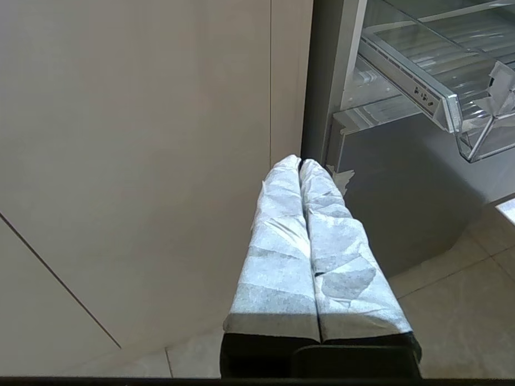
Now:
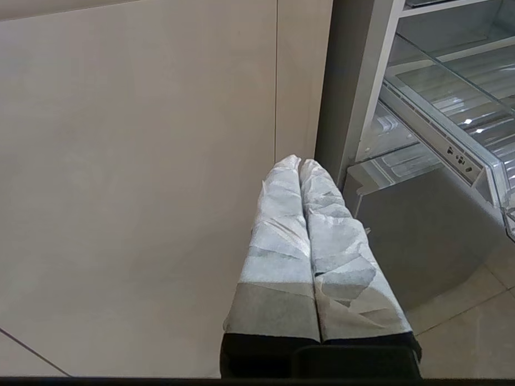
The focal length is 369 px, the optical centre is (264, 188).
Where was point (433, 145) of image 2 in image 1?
[403, 88]
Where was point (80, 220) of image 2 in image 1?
[106, 147]
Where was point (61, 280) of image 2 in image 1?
[87, 206]
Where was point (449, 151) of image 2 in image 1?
[415, 91]
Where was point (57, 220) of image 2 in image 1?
[87, 145]
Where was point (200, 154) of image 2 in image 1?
[206, 93]
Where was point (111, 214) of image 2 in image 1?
[132, 143]
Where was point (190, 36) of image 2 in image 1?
out of view
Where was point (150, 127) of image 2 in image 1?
[166, 63]
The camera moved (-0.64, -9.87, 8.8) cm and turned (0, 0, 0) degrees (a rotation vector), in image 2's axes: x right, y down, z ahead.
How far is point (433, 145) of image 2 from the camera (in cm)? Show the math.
Same point in image 1: (403, 88)
Lens distortion: small
Corrected for the turn = (403, 88) rotated by (0, 0, 0) degrees = (403, 88)
Disparity in y = 88 − 145 = -57 px
Pixels from centre = 88 − 188 = -100 px
Depth = (focal length × move down − pixels from centre × move ahead) / disparity = (369 × (-9.87) − (-100) × 8.8) / (-57) = (-3642.03 − (-880)) / (-57) = -2762.03 / (-57) = 48.5 cm
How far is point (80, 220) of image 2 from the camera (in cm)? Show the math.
Same point in image 1: (106, 147)
Lens distortion: small
Corrected for the turn = (106, 147) rotated by (0, 0, 0) degrees = (106, 147)
Disparity in y = 147 − 220 = -73 px
Pixels from centre = 147 − 188 = -41 px
Depth = (focal length × move down − pixels from centre × move ahead) / disparity = (369 × (-9.87) − (-41) × 8.8) / (-73) = (-3642.03 − (-360.8)) / (-73) = -3281.23 / (-73) = 44.9 cm
